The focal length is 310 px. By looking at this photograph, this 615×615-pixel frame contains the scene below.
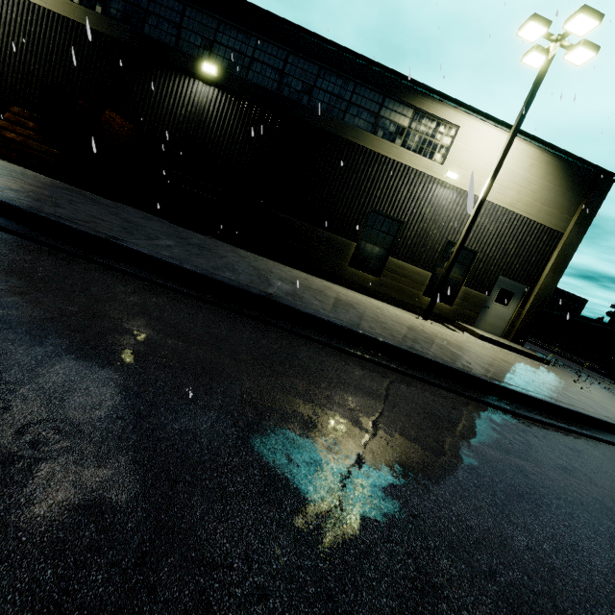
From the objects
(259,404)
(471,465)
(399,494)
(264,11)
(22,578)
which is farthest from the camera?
(264,11)

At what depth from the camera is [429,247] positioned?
42.1 ft

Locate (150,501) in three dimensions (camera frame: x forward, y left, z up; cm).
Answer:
(129, 66, -81)

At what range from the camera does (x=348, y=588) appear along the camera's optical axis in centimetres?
126

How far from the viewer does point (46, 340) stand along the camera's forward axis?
6.77 ft

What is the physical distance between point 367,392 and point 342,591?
2.13m

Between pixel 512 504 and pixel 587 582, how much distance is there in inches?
21.0

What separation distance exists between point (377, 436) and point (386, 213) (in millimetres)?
11356

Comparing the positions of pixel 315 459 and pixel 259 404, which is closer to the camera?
pixel 315 459

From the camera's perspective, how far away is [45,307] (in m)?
2.47

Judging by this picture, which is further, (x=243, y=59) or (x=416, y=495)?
(x=243, y=59)

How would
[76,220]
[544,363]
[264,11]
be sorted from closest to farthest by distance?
[76,220], [264,11], [544,363]

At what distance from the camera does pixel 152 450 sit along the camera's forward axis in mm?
1538

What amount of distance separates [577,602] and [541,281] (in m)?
14.6

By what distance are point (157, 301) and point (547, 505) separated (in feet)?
13.6

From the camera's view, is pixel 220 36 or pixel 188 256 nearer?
pixel 188 256

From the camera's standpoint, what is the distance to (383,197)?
12.3 m

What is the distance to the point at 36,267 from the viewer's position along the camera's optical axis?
10.3ft

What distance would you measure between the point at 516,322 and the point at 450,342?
26.9 ft

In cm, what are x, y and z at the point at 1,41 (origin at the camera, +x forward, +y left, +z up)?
(1082, 1077, 935)

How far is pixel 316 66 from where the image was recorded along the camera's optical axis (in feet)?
37.4

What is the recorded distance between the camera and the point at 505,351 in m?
11.3

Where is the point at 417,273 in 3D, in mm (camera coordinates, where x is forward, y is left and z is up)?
(13055, -4671, 1448)
